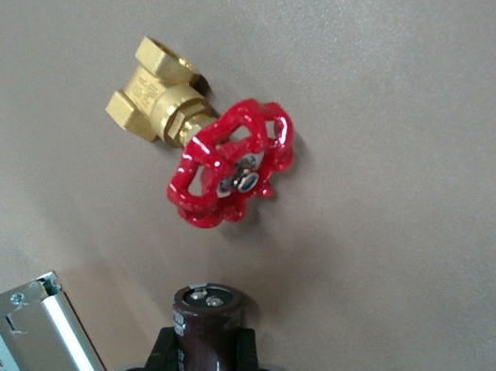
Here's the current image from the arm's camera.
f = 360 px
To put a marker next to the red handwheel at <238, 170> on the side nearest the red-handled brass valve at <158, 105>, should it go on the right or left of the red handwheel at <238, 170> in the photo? left
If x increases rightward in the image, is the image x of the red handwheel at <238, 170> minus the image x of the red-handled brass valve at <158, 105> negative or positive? positive
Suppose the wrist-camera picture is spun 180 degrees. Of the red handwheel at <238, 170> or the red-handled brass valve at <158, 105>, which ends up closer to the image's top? the red handwheel
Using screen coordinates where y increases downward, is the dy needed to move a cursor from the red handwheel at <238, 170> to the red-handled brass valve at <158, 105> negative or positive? negative
